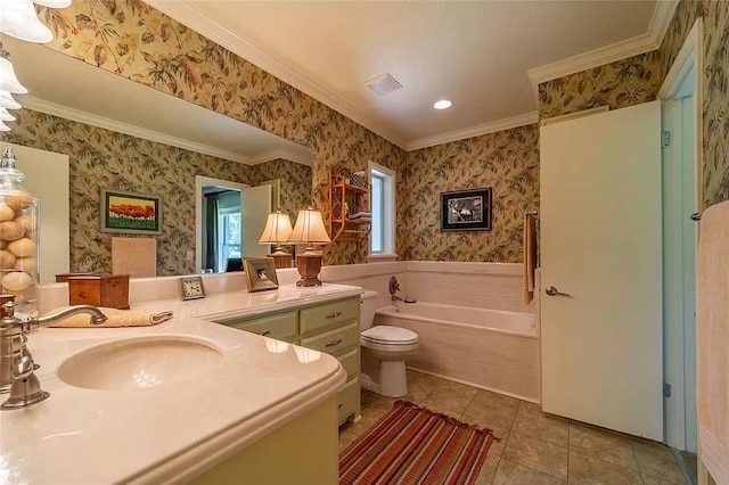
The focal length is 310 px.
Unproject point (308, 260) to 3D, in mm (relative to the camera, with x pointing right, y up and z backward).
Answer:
(-390, -122, -2152)

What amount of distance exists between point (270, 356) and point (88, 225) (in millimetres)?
1198

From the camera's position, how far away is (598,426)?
1.97m

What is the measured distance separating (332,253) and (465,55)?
179 cm

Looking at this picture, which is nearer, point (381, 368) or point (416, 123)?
point (381, 368)

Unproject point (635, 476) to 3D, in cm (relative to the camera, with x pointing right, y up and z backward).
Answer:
(137, -119, -158)

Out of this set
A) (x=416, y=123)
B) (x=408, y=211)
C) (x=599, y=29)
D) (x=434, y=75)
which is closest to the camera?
(x=599, y=29)

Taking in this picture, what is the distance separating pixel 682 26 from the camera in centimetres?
151

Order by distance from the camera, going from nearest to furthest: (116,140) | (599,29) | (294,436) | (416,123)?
(294,436)
(116,140)
(599,29)
(416,123)

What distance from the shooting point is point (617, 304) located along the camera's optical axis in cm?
189

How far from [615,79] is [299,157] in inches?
87.8

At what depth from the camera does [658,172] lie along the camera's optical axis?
178cm

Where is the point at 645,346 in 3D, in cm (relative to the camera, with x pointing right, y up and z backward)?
(164, -61, -182)

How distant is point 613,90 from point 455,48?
1.10 metres

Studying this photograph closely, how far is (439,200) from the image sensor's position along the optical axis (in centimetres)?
360

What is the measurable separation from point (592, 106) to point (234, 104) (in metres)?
2.39

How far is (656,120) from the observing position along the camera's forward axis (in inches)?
70.5

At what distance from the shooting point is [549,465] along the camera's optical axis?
166 cm

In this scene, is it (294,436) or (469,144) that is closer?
(294,436)

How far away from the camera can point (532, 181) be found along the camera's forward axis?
10.00 ft

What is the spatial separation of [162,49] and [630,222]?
2.78 meters

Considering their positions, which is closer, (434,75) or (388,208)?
(434,75)

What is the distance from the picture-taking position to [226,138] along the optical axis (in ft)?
6.23
